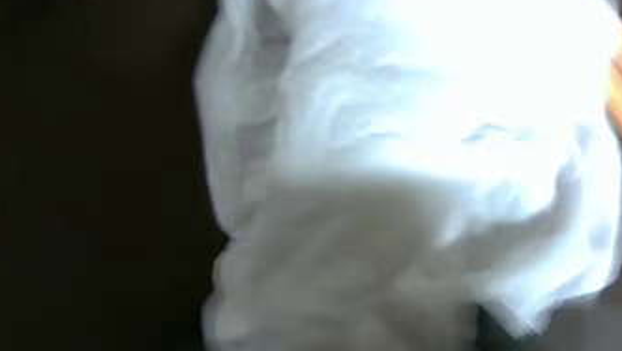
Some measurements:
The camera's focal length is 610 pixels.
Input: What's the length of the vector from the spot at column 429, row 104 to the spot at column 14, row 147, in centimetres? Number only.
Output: 7.2
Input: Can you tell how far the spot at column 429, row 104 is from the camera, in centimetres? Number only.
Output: 8.6
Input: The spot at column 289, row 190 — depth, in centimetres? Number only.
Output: 8.4
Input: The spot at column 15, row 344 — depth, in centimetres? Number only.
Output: 10.5
